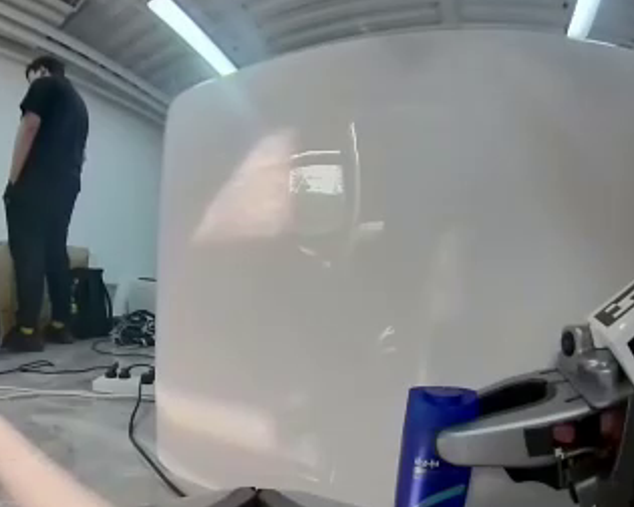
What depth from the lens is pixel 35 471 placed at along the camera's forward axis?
23.1 centimetres

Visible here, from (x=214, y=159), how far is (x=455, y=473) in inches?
15.94

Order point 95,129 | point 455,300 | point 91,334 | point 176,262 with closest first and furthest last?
point 455,300
point 176,262
point 91,334
point 95,129

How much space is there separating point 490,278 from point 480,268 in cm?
1.3

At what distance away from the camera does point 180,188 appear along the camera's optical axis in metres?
0.391

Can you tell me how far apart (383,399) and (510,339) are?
5.17 inches

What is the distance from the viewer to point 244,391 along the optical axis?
0.309 metres

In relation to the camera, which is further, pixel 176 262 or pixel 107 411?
pixel 107 411

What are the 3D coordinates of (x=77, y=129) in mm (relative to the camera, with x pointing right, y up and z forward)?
(-1216, 748, 1343)

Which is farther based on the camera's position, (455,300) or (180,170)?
(180,170)

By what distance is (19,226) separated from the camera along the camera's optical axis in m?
1.102

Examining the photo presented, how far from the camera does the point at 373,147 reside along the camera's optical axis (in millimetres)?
323

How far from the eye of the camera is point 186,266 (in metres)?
0.364

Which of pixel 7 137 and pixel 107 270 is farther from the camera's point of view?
pixel 107 270

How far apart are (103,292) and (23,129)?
3.889 ft

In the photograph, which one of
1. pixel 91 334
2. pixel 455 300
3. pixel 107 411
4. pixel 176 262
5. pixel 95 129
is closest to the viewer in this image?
pixel 455 300

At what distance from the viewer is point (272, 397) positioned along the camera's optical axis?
30.0cm

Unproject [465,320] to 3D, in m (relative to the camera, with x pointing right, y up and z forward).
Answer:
(0.139, -0.056, 0.271)

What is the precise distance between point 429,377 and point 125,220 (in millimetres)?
3511

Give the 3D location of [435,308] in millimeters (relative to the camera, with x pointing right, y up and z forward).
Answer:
(112, -48, 280)

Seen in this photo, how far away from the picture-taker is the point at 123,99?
294.5cm

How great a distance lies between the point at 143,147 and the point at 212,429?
3862mm

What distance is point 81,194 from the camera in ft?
8.156
